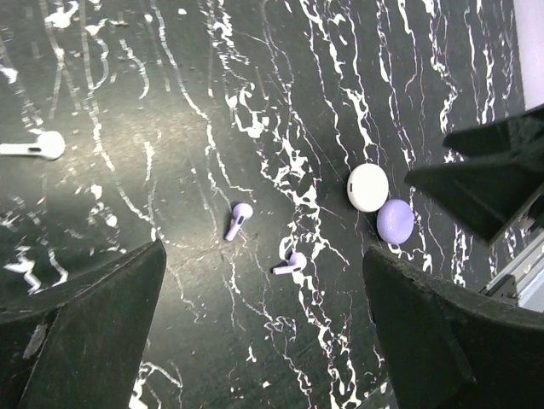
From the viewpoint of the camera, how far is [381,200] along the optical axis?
0.35 metres

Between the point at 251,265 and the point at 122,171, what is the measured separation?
0.13 m

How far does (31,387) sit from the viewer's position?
0.221ft

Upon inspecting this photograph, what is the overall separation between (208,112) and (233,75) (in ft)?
0.13

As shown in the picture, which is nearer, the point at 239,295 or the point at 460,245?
the point at 239,295

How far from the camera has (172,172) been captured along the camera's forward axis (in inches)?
9.74

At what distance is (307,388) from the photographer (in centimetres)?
32.5

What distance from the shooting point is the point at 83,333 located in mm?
84

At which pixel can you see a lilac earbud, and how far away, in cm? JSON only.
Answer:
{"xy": [239, 220], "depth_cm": 26.6}

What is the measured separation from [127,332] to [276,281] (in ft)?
0.66

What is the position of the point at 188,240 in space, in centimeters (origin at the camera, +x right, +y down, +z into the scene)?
(-6.4, 2.7, 25.5)

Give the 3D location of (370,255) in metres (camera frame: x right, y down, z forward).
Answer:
(0.040, 0.021, 0.138)

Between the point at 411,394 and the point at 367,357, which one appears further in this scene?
the point at 367,357

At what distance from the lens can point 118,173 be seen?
0.23 metres

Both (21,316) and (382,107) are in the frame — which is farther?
(382,107)

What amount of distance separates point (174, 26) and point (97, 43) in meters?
0.06

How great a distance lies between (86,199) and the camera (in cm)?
21.7

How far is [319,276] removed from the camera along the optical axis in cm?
32.8
